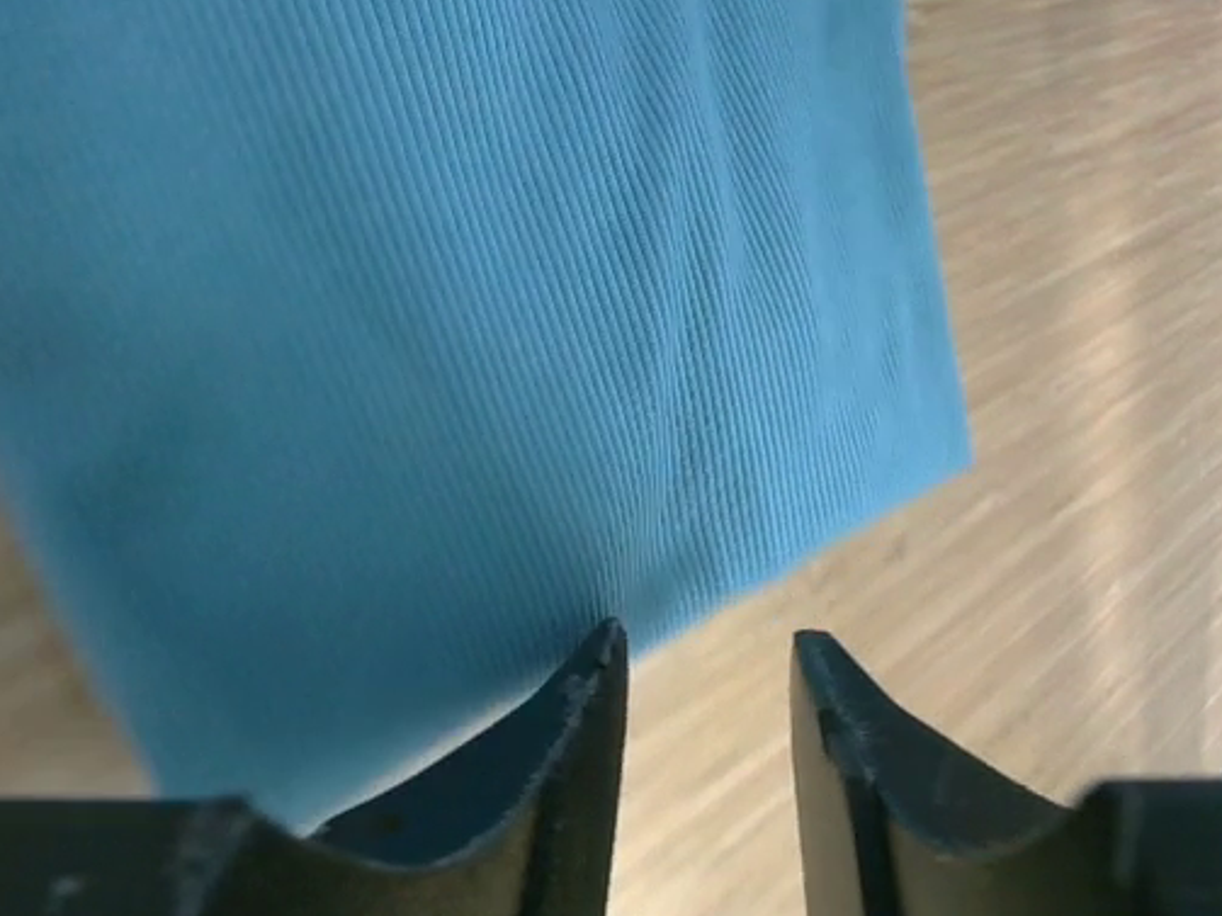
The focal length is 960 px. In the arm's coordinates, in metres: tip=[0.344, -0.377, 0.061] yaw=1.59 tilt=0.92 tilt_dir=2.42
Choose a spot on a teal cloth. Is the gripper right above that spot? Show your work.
Teal cloth: pixel (443, 304)
Going straight down, the gripper lands at: (642, 615)
Error right in the image ≈ -0.032 m
Error up in the image ≈ 0.052 m
Image right, in the arm's axes = (cos(yaw), sin(yaw)) = (cos(1.59), sin(1.59)) = (-0.019, 1.000)
Image up, in the arm's axes = (-sin(yaw), cos(yaw)) = (-1.000, -0.019)
Move = error right × image right + error up × image up = -0.032 × (-0.019, 1.000) + 0.052 × (-1.000, -0.019) = (-0.051, -0.033) m
Goal = tip + move = (0.344, -0.377) + (-0.051, -0.033) = (0.293, -0.410) m
Distance to move = √((-0.051)² + (-0.033)²) = 0.061 m
Lined up (within 0.02 m)? 0.061 ≥ 0.02, so no
